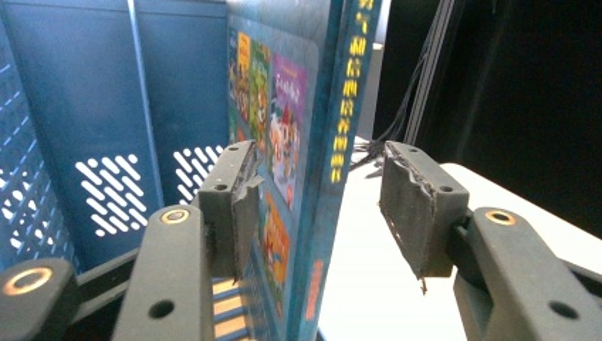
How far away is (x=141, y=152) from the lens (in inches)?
11.49

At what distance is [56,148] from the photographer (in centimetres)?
25.7

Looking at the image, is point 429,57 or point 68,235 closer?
point 68,235

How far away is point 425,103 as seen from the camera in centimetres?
152.0

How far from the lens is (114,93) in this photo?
0.258 meters

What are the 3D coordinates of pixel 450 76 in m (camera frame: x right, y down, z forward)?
(0.727, -0.459, 1.488)

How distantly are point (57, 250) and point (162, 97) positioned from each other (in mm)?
154

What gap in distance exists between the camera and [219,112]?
1.003 ft

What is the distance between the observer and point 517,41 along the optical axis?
1.188 meters

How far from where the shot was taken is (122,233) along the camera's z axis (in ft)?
1.052

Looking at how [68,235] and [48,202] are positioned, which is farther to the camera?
[68,235]

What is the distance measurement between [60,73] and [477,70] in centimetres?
153.8

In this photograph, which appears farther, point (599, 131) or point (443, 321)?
point (599, 131)

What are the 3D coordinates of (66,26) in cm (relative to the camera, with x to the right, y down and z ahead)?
(-17.4, -10.7, 22.7)

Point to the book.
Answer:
(313, 142)

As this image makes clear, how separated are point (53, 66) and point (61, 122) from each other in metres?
0.045

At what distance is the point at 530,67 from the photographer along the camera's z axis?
3.796ft

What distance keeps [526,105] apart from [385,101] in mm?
730
